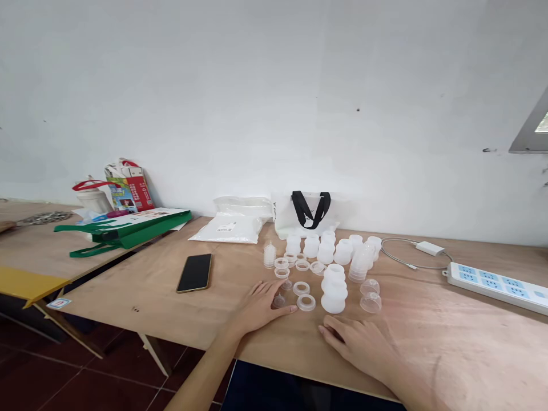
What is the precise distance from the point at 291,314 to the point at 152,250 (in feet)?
1.877

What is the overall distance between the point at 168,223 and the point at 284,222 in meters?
0.520

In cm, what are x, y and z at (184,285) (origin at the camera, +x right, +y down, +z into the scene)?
(-24.1, 28.5, 49.1)

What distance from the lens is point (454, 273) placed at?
495mm

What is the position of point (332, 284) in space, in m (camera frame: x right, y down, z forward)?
(0.124, 0.220, 0.376)

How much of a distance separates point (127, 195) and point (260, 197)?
638mm

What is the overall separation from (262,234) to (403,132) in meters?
0.694

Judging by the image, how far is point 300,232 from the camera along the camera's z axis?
0.721 meters

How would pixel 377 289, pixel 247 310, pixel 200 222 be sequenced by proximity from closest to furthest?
pixel 247 310
pixel 377 289
pixel 200 222

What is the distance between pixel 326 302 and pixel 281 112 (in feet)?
2.516

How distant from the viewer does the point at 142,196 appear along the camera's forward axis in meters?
0.906

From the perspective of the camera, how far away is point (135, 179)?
87.4cm

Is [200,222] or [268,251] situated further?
[200,222]

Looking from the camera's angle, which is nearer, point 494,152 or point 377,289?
point 377,289

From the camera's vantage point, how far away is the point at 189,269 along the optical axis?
552mm

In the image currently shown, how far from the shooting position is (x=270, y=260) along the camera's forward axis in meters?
0.557

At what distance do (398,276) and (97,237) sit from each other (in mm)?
1117

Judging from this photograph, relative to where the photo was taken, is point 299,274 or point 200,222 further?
point 200,222

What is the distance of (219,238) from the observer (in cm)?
69.8

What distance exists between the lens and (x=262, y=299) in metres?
0.400

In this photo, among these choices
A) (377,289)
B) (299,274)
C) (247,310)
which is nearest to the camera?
(247,310)

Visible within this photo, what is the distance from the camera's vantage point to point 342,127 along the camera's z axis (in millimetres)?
627

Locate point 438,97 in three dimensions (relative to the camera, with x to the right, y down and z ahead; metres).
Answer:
(0.486, -0.418, 0.535)
